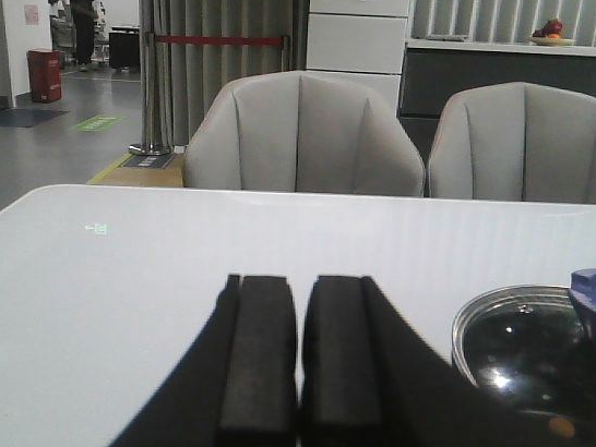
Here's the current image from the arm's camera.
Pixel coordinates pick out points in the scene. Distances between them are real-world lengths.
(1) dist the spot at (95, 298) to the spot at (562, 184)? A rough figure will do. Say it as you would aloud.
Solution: one thousand five millimetres
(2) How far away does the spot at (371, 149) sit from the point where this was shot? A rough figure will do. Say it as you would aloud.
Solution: one thousand one hundred three millimetres
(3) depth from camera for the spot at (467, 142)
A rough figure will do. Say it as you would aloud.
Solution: one thousand one hundred thirty-seven millimetres
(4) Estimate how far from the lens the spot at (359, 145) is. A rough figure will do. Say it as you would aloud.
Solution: one thousand one hundred twenty-one millimetres
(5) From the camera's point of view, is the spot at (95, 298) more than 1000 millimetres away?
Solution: no
